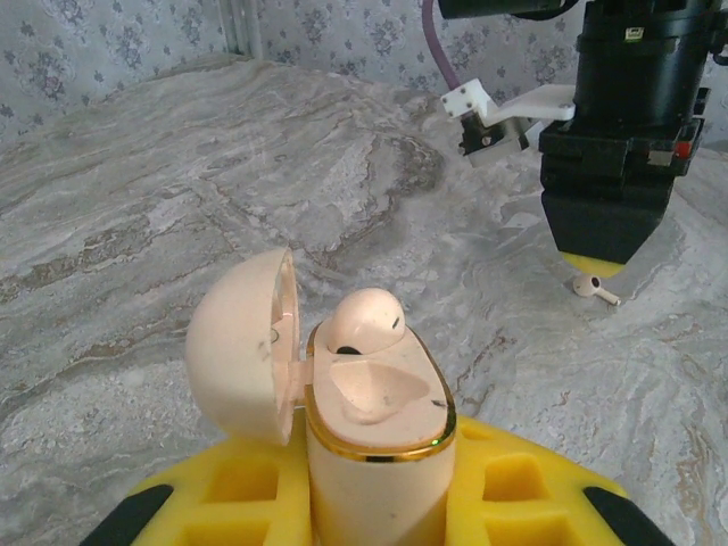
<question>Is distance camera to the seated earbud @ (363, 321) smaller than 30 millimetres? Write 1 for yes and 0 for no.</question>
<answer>0</answer>
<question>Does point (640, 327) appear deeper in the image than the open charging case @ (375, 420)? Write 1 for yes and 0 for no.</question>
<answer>1</answer>
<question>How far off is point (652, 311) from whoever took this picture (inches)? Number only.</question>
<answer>11.9</answer>
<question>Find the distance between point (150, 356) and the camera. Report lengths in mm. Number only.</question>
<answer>264</answer>
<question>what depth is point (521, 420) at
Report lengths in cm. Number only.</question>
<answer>24.0</answer>
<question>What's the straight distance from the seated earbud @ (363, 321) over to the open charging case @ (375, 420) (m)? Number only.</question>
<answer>0.017</answer>
